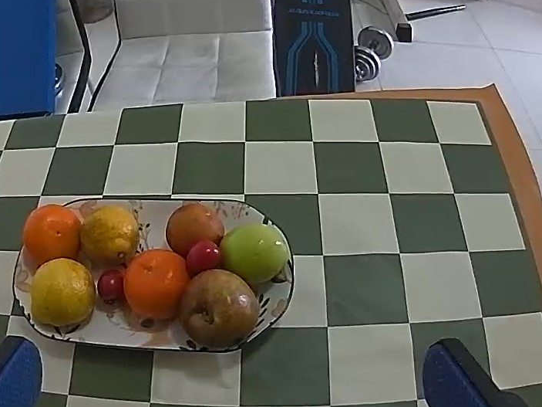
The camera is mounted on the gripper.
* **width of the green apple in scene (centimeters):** 5.8
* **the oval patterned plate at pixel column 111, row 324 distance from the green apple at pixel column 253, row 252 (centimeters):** 14.9
